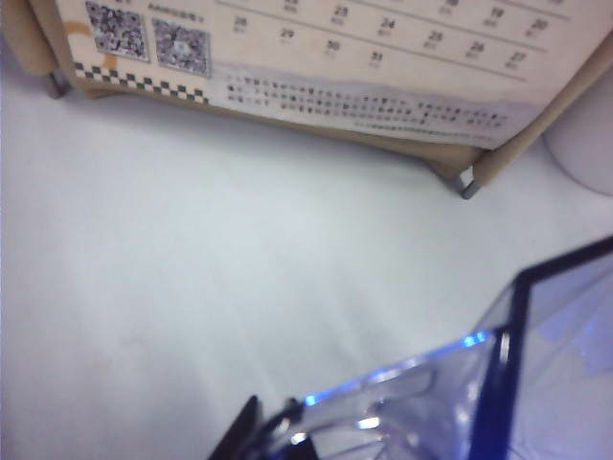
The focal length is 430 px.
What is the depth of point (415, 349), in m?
0.174
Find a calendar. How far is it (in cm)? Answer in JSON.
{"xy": [463, 72], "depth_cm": 13.8}
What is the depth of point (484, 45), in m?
0.129
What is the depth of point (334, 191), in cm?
19.5
